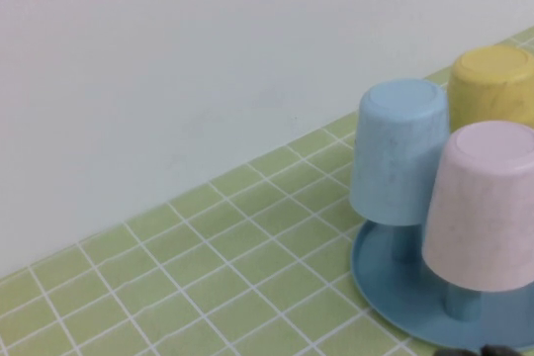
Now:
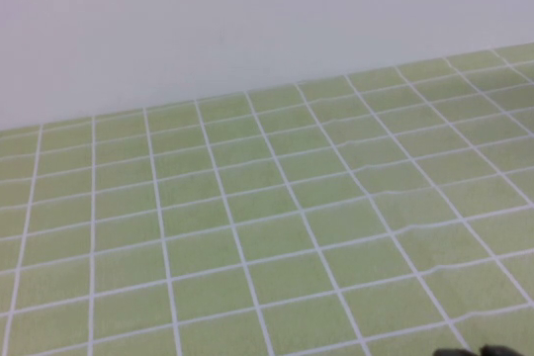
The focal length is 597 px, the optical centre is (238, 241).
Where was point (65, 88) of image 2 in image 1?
out of view
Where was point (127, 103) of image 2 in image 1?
out of view
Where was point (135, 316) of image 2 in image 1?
out of view
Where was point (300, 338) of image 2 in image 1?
out of view
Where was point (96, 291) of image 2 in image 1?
out of view
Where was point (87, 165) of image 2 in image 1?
out of view
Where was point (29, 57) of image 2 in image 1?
out of view
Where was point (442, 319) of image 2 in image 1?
out of view
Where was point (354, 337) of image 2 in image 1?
out of view
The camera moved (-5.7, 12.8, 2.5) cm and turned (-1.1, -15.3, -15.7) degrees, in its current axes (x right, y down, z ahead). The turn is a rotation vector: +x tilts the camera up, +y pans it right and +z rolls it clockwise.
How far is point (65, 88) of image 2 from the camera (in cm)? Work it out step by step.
Match in image 1: out of view, so can't triangulate
Depth ≈ 57.8 cm
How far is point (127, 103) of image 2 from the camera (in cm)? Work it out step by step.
Match in image 1: out of view, so can't triangulate
Depth ≈ 60.1 cm
